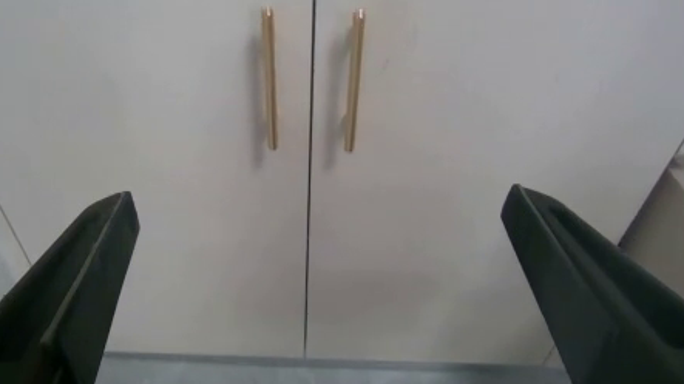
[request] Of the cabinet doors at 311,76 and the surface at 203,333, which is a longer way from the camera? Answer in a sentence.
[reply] The surface at 203,333, it's more distant.
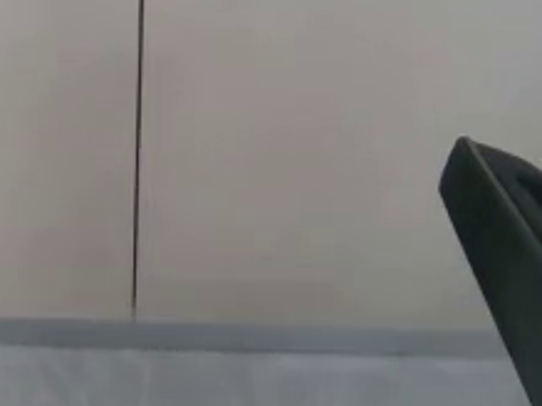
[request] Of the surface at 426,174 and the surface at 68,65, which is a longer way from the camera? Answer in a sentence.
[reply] The surface at 426,174, it's more distant.
